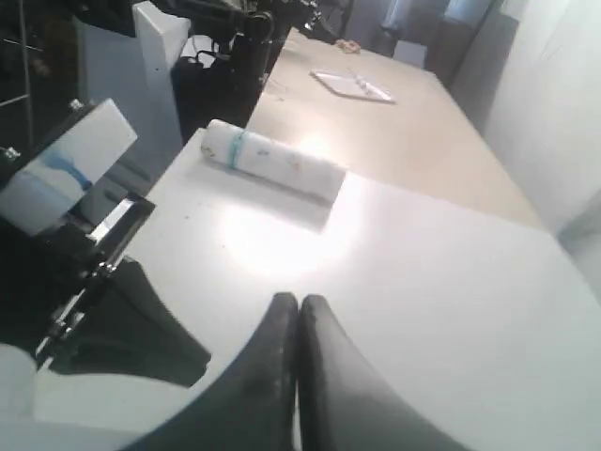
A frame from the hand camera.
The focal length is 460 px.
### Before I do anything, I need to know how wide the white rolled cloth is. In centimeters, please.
Approximately 6.6 centimeters

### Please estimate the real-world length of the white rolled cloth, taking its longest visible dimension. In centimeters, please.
Approximately 23.8 centimeters

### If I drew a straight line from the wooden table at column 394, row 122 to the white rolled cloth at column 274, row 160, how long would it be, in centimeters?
Approximately 67.7 centimeters

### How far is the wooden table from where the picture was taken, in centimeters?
Approximately 133.7 centimeters

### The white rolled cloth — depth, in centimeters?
Approximately 76.2 centimeters

